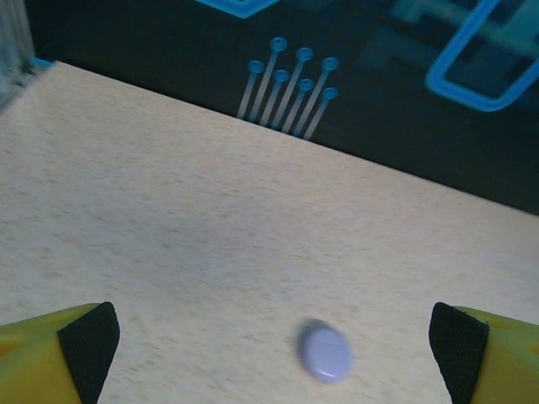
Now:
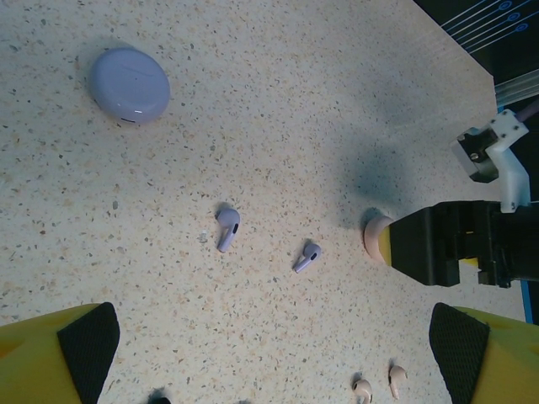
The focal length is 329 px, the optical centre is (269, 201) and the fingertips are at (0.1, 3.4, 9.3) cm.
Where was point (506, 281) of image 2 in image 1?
out of view
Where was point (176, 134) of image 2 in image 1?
[357, 385]
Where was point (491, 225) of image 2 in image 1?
out of view
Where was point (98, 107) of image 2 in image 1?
[307, 374]
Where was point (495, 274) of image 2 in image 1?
out of view
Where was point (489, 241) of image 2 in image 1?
out of view
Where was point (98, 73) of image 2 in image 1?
[306, 349]
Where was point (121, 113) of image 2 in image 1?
[323, 378]
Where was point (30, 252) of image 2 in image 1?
out of view
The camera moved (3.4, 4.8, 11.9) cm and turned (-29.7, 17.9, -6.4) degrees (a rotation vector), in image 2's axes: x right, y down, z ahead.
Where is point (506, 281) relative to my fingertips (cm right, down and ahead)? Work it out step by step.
Match in image 1: out of view, so can't triangulate
Depth ≈ 23.6 cm
Right of the camera ≈ 17.3 cm
Down from the camera ≈ 5.8 cm
Offset = (right, down, depth) - fingertips = (17.3, 5.8, 23.6) - (0.1, 3.4, 9.3) = (17.2, 2.4, 14.3) cm
Between the fingers? no
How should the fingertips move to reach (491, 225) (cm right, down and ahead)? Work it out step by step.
Match in image 1: out of view, so can't triangulate
Depth ≈ 23.4 cm
Right of the camera ≈ 16.0 cm
Down from the camera ≈ 1.7 cm
Offset = (right, down, depth) - fingertips = (16.0, 1.7, 23.4) - (0.1, 3.4, 9.3) = (15.9, -1.7, 14.1) cm
Between the fingers? no
